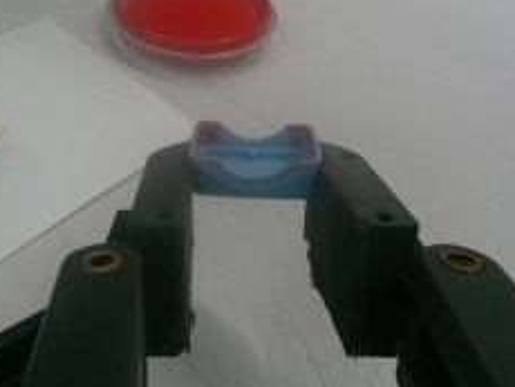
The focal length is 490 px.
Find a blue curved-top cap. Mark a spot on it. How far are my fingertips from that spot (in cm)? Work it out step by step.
Where the fingertips would meet: pixel (246, 184), depth ~ 11.2 cm
Blue curved-top cap: pixel (242, 166), depth ~ 8.4 cm
Forward = object depth - fingertip depth = 8.4 - 11.2 = -2.8 cm
Right of the fingertips ~ -0.3 cm
Down from the fingertips ~ -0.5 cm
Total distance = sqrt(forward**2 + right**2 + down**2) = sqrt((-2.8)**2 + (-0.3)**2 + (-0.5)**2) = 2.9 cm
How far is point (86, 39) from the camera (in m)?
0.228
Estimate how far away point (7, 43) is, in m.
0.221
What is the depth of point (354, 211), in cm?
7.1
